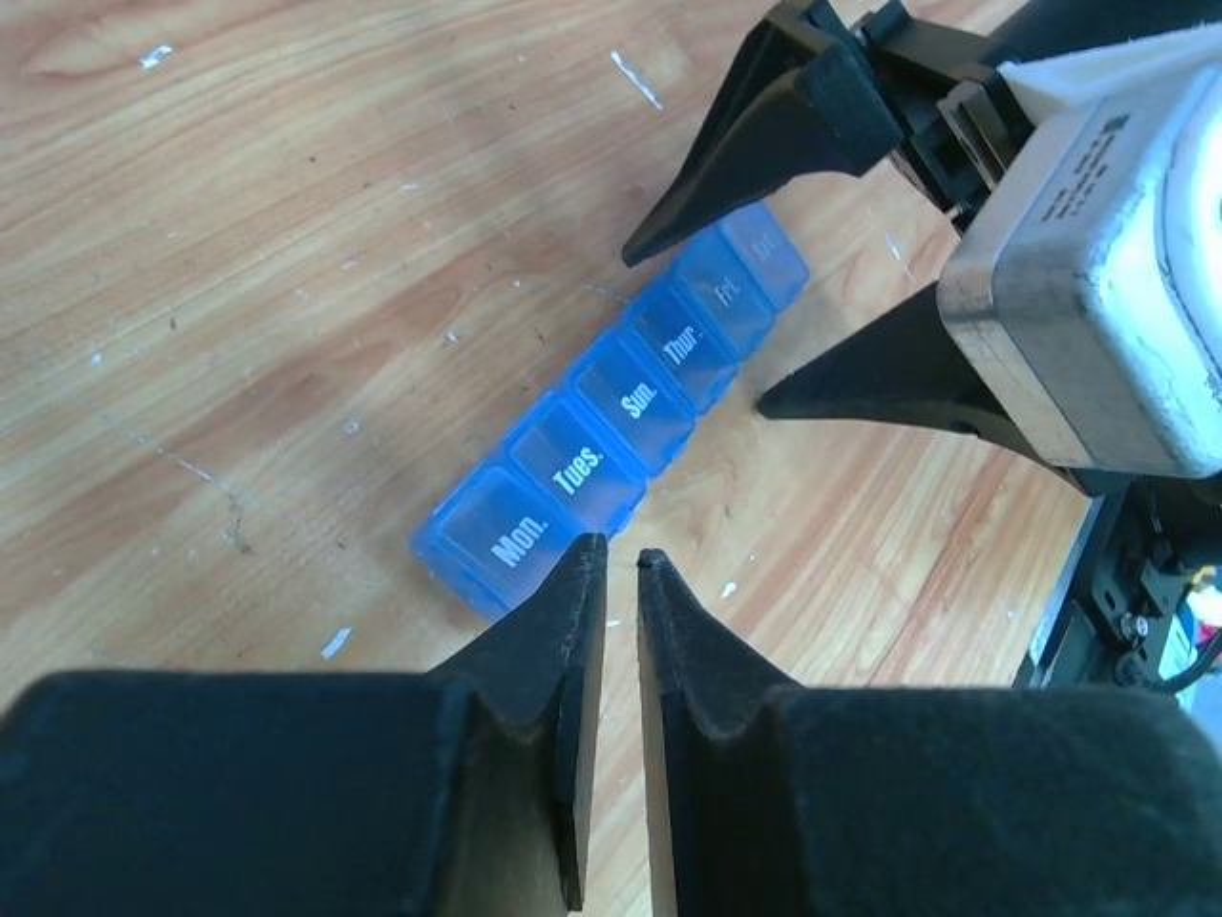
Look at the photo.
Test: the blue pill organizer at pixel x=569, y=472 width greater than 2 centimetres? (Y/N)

Y

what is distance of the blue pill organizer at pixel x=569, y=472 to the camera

19.6 centimetres

